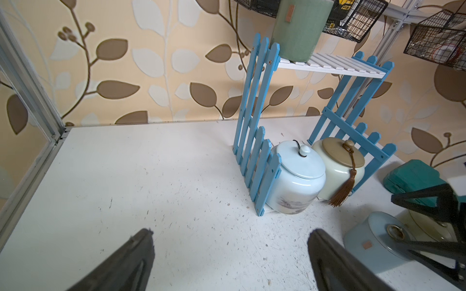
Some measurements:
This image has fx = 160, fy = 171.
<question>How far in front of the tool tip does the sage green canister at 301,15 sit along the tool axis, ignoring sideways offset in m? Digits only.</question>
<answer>0.231</answer>
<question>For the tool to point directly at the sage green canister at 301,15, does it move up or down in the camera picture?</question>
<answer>up</answer>
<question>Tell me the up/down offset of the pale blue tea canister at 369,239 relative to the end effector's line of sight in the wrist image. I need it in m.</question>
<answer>down: 0.190</answer>
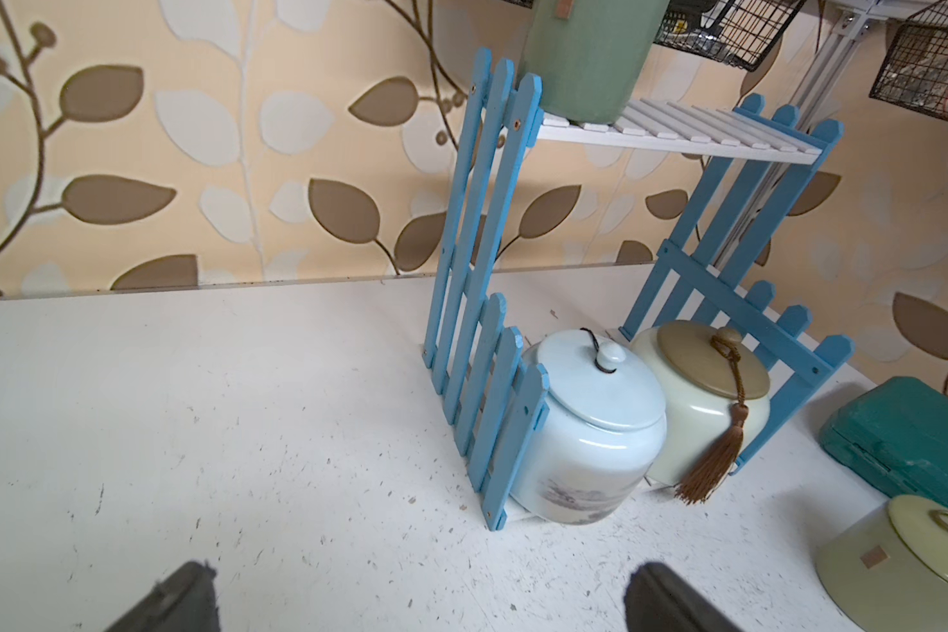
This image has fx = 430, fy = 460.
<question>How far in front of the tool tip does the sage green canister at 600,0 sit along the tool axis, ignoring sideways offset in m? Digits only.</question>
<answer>0.232</answer>
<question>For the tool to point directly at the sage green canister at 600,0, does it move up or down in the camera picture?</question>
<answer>up</answer>
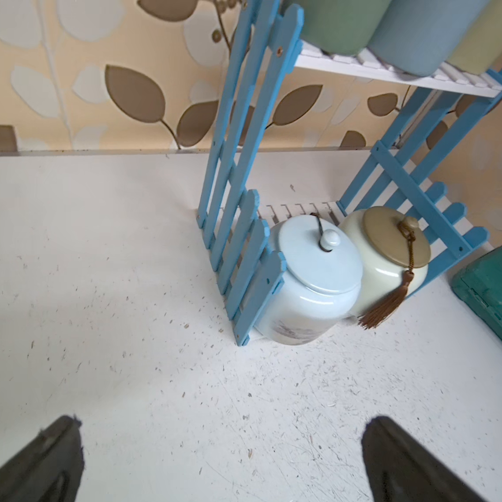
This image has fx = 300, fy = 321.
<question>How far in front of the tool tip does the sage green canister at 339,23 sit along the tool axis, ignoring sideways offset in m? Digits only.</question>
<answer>0.204</answer>
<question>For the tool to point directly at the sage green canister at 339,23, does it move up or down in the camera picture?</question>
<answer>up</answer>
